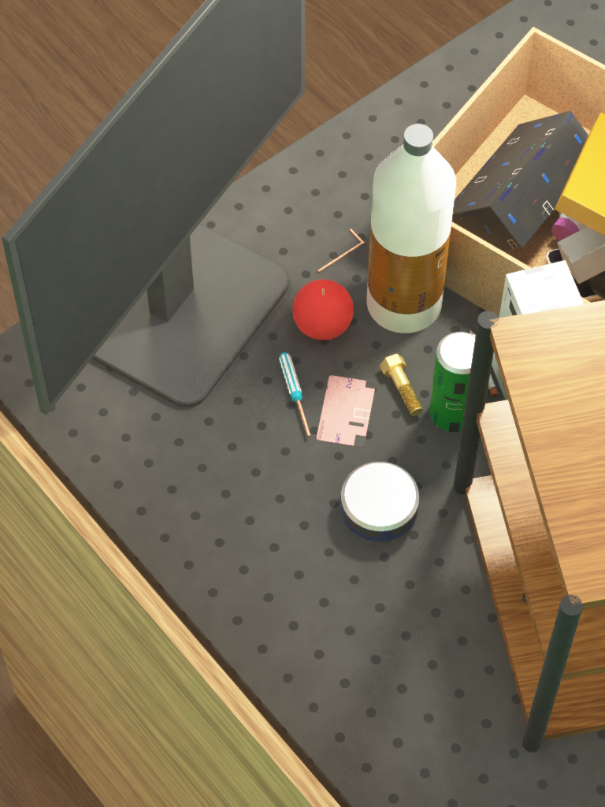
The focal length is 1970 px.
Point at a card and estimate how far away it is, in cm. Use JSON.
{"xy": [346, 410], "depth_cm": 222.9}
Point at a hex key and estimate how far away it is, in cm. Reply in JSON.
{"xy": [345, 254], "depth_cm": 233.5}
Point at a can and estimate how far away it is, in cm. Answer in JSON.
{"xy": [451, 381], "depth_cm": 211.9}
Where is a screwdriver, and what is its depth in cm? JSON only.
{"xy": [293, 384], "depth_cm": 223.2}
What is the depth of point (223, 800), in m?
2.191
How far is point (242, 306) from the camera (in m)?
2.289
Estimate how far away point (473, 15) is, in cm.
376.4
